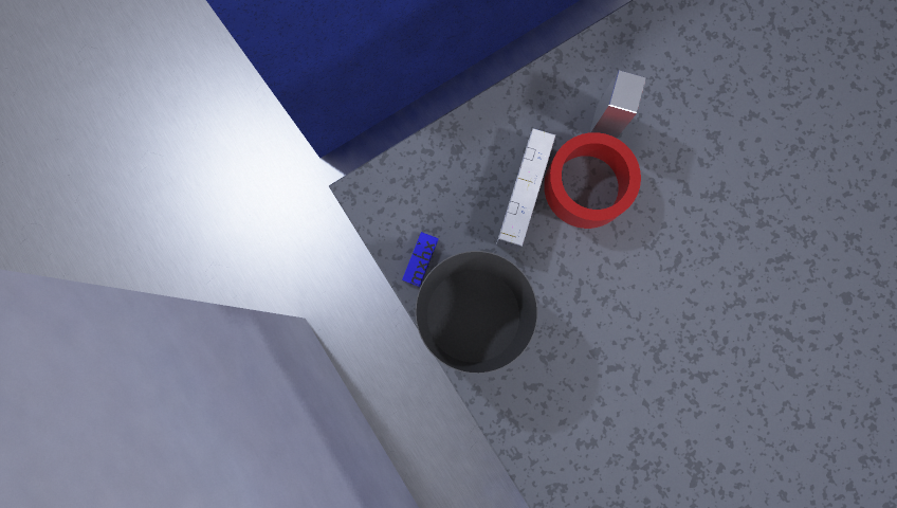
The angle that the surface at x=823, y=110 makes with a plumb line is 90°.
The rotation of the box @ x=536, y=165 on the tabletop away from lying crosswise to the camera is 72°.
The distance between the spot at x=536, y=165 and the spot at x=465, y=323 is 0.196 m.
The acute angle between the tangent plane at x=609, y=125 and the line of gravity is 0°.
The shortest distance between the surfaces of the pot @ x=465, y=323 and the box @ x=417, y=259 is 0.015 m.
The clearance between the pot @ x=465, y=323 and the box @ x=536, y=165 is 0.028 m.
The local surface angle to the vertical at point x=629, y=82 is 90°.
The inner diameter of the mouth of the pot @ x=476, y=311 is 0.120 m.
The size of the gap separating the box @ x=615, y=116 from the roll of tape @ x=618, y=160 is 0.011 m.
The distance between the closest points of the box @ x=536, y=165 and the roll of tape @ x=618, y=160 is 0.005 m.
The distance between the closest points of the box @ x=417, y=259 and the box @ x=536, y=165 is 0.068 m.
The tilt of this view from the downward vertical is 8°.
